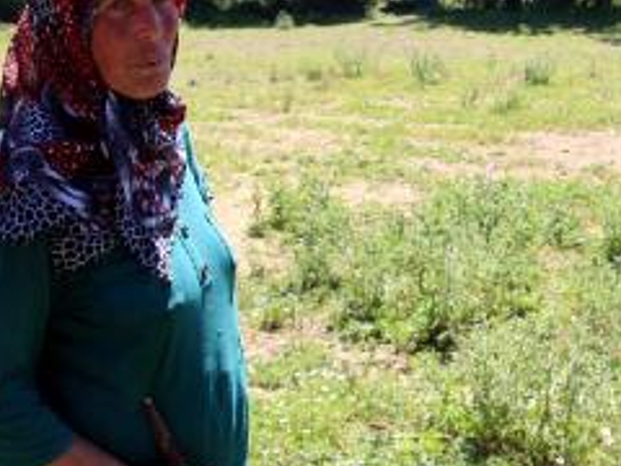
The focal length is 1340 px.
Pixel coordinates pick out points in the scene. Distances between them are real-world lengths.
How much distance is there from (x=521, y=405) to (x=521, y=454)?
0.21m

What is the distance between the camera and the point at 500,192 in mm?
9571

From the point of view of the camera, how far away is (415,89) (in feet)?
55.2

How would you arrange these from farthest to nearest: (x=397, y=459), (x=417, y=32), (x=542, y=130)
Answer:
(x=417, y=32) → (x=542, y=130) → (x=397, y=459)

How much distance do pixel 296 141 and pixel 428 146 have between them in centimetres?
144

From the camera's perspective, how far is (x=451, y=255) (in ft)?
25.2

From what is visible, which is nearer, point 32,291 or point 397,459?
point 32,291

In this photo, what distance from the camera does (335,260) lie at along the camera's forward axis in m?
7.84

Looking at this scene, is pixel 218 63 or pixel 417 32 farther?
pixel 417 32

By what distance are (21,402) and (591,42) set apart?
74.9 feet

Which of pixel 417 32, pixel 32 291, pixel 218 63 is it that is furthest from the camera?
pixel 417 32

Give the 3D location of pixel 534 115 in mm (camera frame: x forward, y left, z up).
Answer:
(14014, -2367, 1244)

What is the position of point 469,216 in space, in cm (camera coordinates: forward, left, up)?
(890, -106, 11)

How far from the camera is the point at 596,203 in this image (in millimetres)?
9415

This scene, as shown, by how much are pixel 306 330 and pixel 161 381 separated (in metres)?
4.77

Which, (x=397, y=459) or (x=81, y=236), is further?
(x=397, y=459)

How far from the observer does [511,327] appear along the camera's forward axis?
21.6 feet

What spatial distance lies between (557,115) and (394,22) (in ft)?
59.7

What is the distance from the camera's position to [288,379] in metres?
6.25

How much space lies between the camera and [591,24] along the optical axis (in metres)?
28.2

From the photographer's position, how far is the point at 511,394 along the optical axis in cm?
522

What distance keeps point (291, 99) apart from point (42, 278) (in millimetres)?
14040

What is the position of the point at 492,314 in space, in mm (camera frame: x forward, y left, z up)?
(6957, -949, -427)
